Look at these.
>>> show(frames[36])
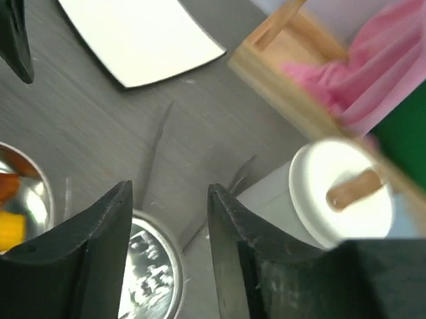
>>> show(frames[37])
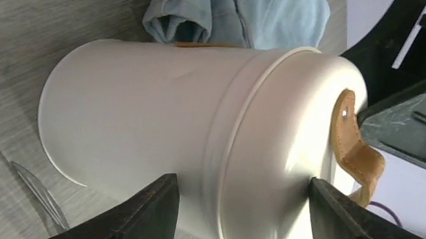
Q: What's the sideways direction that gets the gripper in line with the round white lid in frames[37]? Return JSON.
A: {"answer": "right"}
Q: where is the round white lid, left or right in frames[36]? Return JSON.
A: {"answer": "right"}
